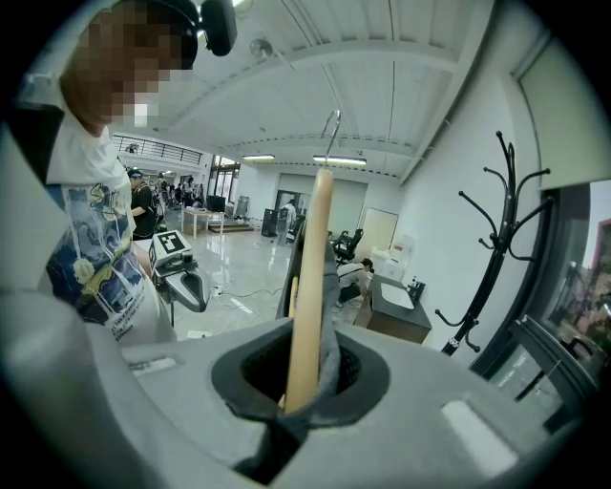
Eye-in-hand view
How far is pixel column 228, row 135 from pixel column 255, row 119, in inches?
50.4in
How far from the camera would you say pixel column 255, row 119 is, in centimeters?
220.9cm
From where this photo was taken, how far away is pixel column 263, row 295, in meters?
1.938m
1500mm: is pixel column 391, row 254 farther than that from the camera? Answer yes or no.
Yes
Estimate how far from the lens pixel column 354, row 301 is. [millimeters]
2260mm
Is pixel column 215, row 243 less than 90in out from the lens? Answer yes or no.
No
